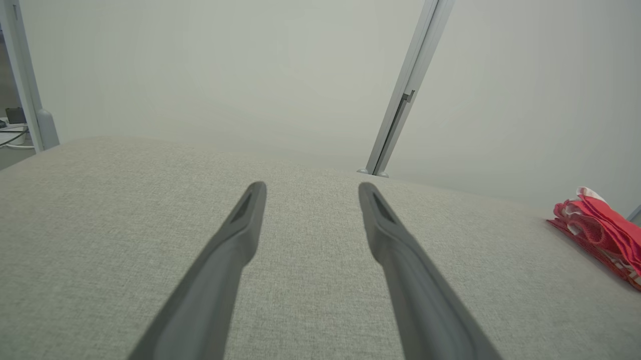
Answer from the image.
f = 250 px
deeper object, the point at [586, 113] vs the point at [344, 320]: the point at [586, 113]
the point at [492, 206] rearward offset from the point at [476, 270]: 7.1 inches
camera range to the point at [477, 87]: 26.4 inches
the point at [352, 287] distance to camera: 8.9 inches
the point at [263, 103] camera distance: 26.8 inches
